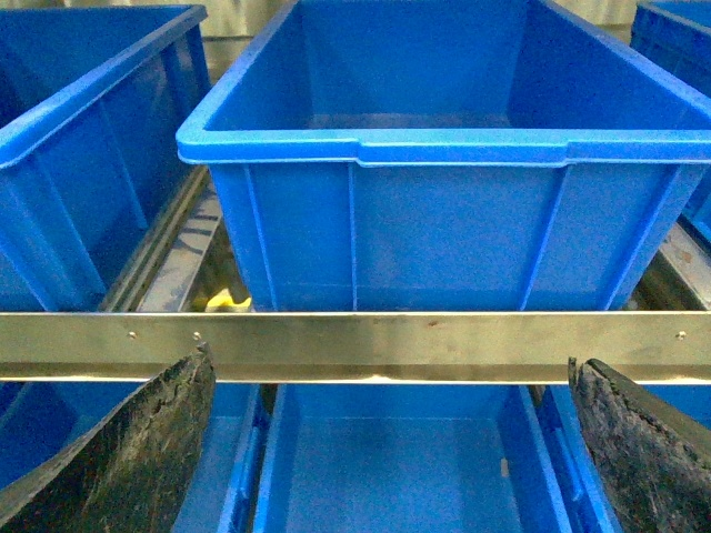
> How far do the fingertips need to slide left or right to match up with the blue bin at x=100, y=83? (Unit: millimetres) No need to be exact. Tell me briefly.
Looks like 230 mm left.
> Measured only along the gripper's pointing direction, how far away from the fingertips is the blue bin at x=100, y=83? (Unit: millimetres) No need to be exact. Tell me briefly.
About 334 mm, forward only.
> Vertical offset of the blue bin at x=100, y=83 w.r.t. gripper axis, end-effector frame. (Unit: millimetres) No need to be exact. Tell me briefly.
Move 21 mm up.
